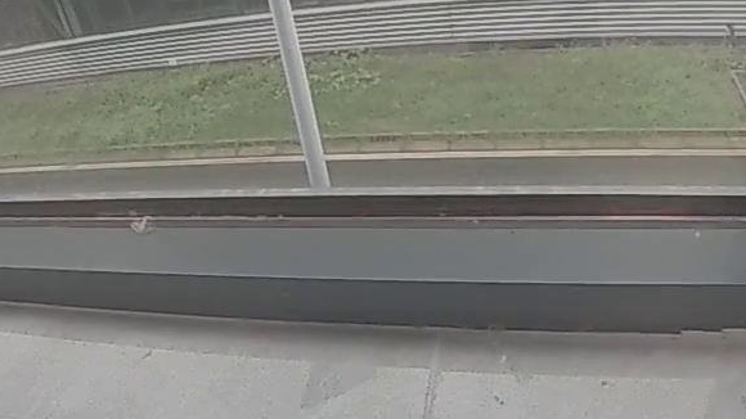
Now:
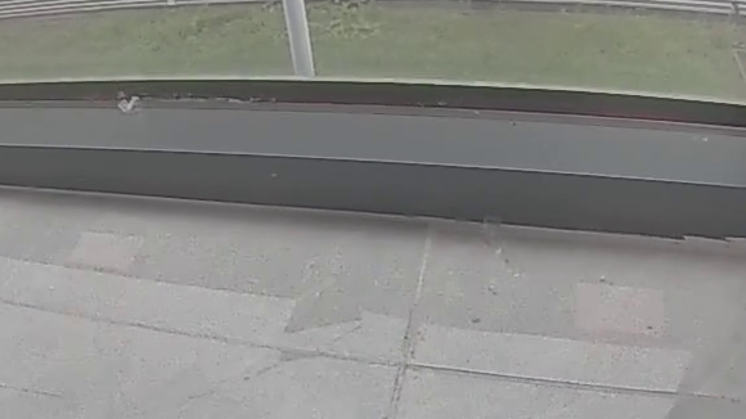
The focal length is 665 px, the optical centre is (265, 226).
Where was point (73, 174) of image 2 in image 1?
[93, 293]
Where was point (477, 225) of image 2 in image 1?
[482, 332]
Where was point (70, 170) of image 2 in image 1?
[89, 289]
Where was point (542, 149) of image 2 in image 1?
[540, 257]
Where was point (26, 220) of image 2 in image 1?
[50, 339]
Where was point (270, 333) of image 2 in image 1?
out of view
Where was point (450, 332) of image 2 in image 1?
out of view
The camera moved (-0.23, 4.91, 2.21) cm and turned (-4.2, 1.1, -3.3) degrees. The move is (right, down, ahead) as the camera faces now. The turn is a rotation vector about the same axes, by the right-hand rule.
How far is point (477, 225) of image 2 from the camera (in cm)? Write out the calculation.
Same point in image 1: (482, 332)
Lens distortion: too large to triangulate
Depth ≈ 42.3 cm
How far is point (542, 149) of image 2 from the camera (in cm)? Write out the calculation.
Same point in image 1: (540, 257)
Lens distortion: too large to triangulate
Depth ≈ 40.8 cm
